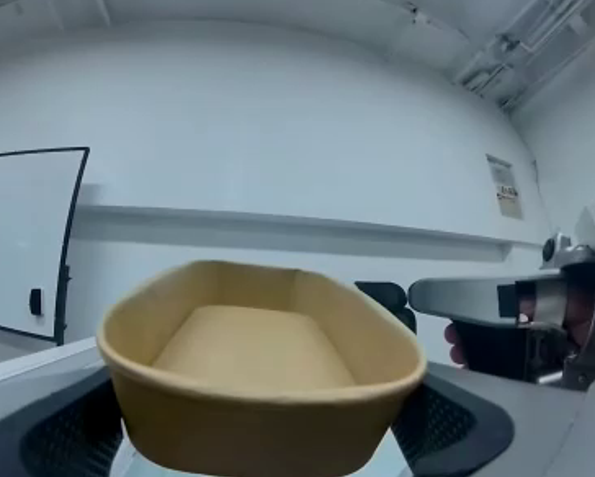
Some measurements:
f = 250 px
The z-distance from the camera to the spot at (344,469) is 6.2 cm.
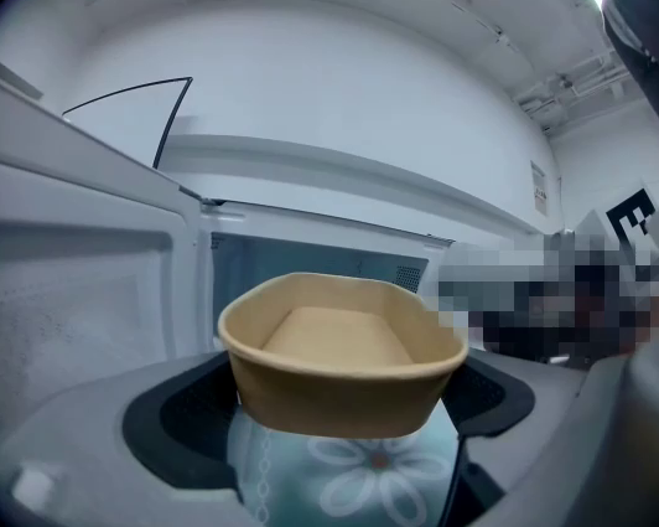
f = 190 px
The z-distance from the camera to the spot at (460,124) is 100.9 cm.
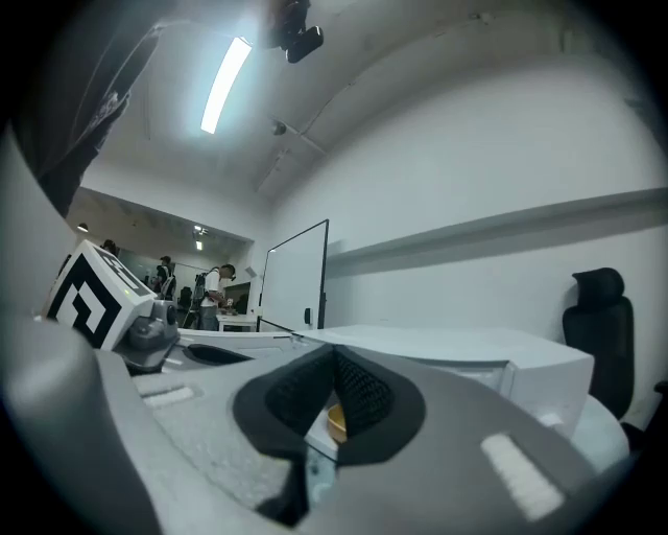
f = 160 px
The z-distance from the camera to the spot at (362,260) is 126.7 cm.
